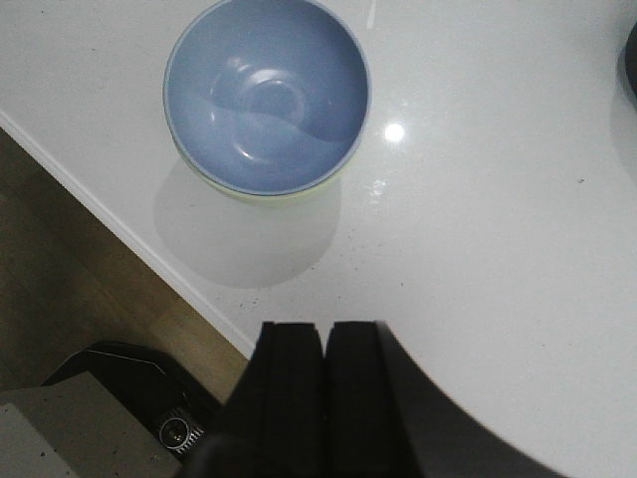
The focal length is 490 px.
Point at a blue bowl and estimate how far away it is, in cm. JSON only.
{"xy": [266, 85], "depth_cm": 37.3}
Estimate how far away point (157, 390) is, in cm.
94.7
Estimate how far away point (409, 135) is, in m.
0.398
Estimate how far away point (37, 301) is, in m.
1.053
